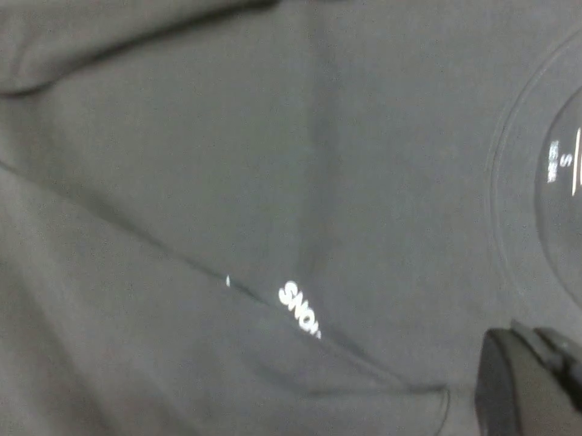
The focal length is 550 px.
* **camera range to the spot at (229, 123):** 23.1 cm
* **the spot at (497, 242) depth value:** 22.9 cm
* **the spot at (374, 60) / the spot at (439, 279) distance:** 9.7 cm
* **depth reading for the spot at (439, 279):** 22.9 cm
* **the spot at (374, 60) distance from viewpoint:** 23.2 cm
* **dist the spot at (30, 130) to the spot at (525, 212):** 20.7 cm
